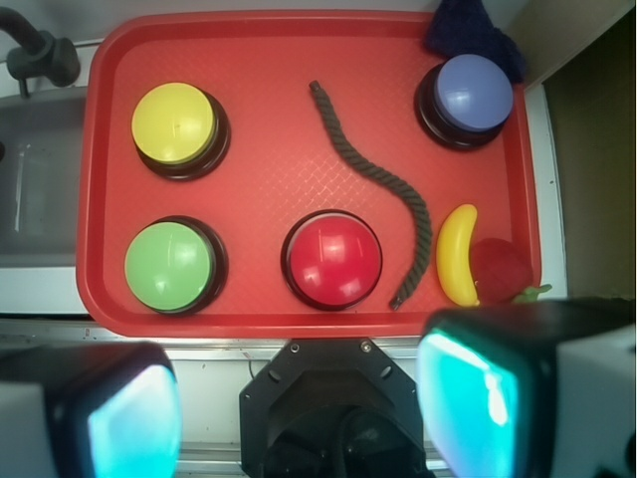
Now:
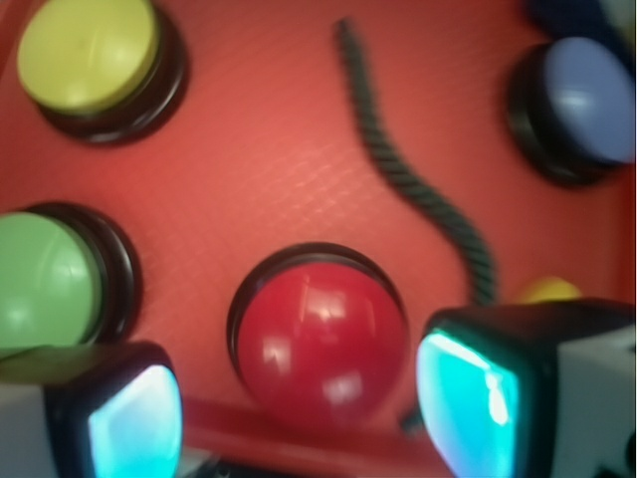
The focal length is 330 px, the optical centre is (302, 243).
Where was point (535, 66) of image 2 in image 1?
[430, 84]
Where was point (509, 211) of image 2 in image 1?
[431, 173]
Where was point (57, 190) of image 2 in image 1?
[166, 210]
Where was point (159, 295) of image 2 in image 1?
[238, 258]
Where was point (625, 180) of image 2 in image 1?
[510, 137]
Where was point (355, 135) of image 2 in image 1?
[332, 147]
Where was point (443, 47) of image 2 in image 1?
[374, 83]
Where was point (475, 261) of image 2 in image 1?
[414, 203]
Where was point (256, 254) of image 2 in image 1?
[288, 225]
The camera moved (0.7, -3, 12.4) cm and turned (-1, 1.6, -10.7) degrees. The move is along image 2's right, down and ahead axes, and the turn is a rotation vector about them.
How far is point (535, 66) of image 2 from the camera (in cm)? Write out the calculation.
Same point in image 1: (430, 84)
Lens distortion: too large to triangulate
Depth ≈ 16.2 cm
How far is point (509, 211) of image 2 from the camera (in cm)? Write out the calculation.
Same point in image 1: (431, 173)
Lens distortion: small
With the camera's turn undone = (431, 173) rotated by (1, -1.6, 10.7) degrees = (432, 192)
Shift in x = 432 - 509 = -77 px
Pixels from centre = 432 - 302 = 130 px
Depth = (focal length · move right - pixels from centre · move ahead) / shift = (330 · 0.7 - 130 · 12.4) / (-77) = (231 - 1612) / (-77) = -1381 / (-77) = 17.9 cm
